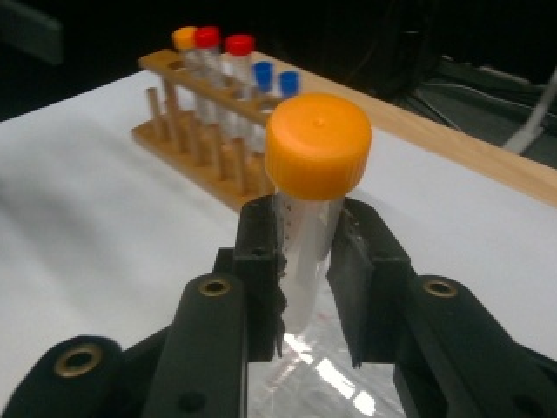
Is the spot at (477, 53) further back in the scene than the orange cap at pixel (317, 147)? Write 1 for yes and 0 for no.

1

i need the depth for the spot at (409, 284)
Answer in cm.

About 7.3 centimeters from the camera.

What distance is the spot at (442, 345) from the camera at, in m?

About 0.057 meters.

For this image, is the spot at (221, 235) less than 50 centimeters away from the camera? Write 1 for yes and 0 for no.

1

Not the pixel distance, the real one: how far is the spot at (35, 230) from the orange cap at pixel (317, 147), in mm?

About 344 millimeters.

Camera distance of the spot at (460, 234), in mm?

Depth: 332 millimeters.

